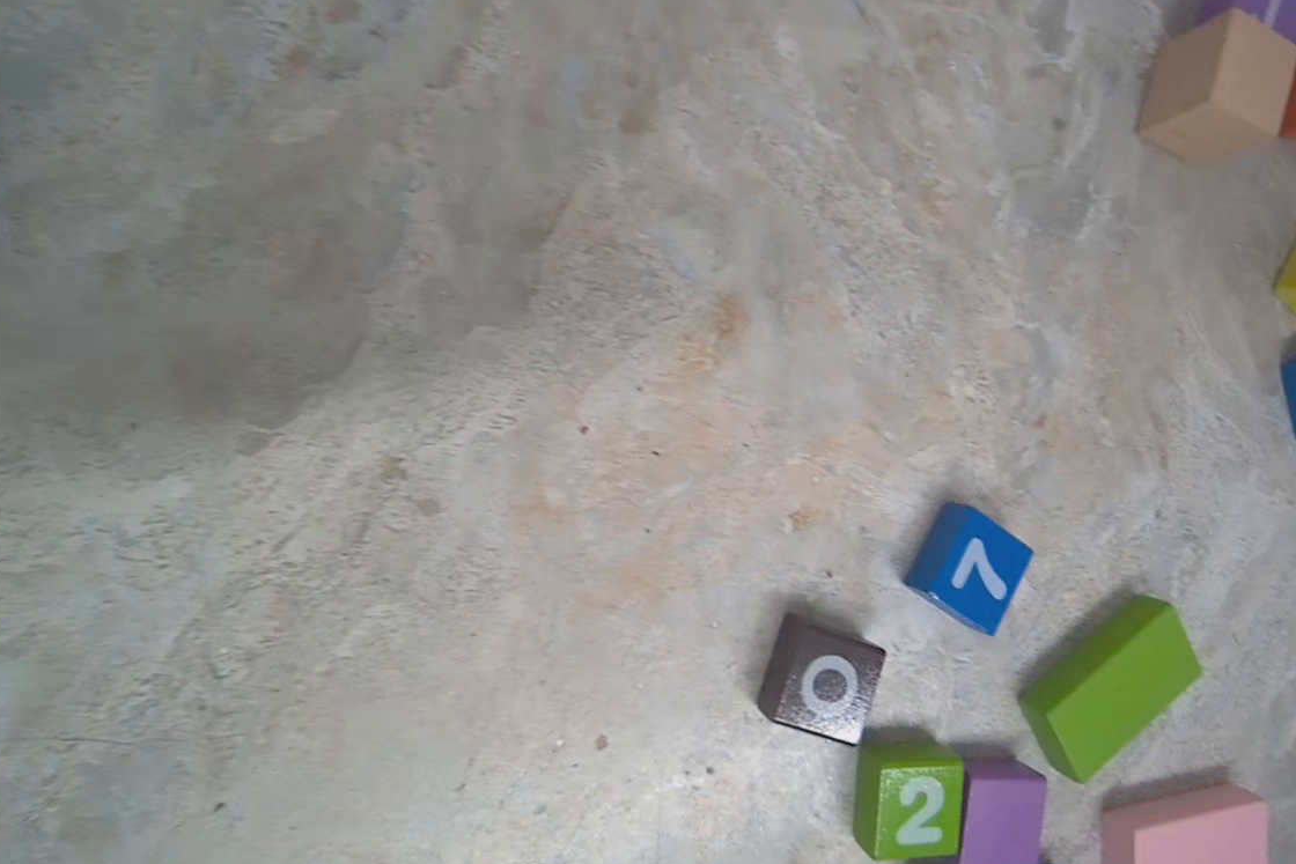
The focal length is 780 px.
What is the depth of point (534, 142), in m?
0.212
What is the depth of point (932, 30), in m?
0.243
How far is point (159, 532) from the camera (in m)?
0.193
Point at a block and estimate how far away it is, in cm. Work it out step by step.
Position in the image: (1124, 676)
Endpoints: (1041, 749), (1181, 624)
Apparent size = sqrt((1181 - 1041)**2 + (749 - 624)**2) = 188 px
True size ~ 6.2 cm
Distance = focal length * true size / apparent size = 780 * 6.2 / 188 = 25.7 cm
